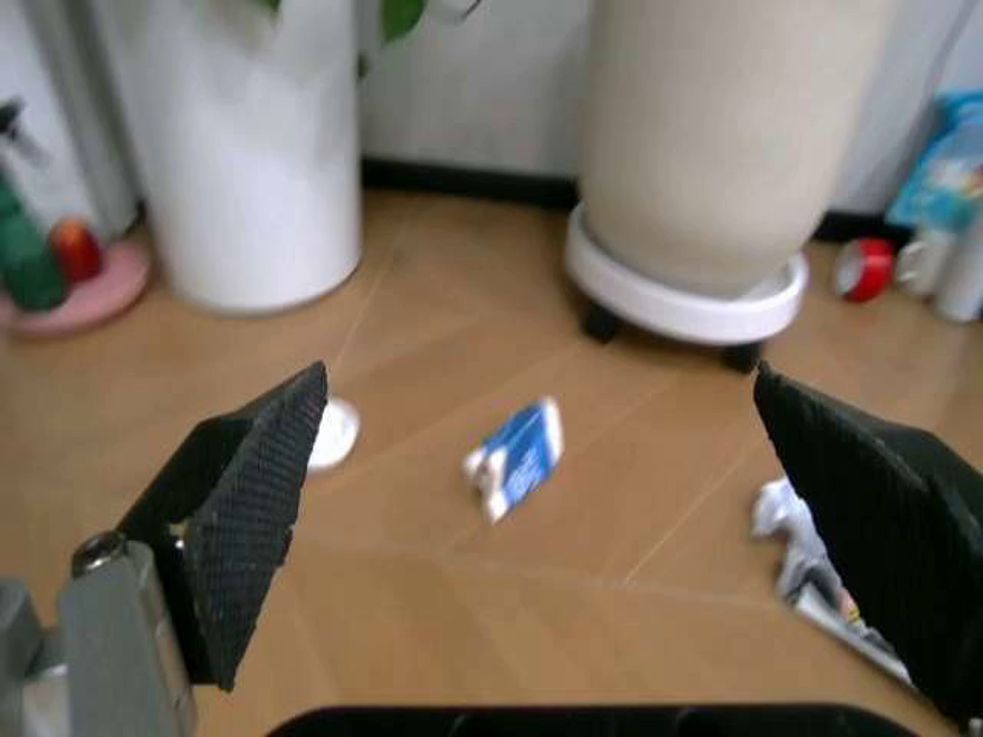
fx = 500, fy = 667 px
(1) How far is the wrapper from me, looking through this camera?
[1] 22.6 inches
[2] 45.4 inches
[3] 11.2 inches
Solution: 1
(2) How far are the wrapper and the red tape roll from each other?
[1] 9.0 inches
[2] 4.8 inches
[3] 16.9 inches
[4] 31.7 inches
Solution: 4
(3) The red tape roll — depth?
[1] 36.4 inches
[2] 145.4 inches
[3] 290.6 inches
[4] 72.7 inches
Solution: 1
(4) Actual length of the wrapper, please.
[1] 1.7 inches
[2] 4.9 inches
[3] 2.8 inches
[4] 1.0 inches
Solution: 2
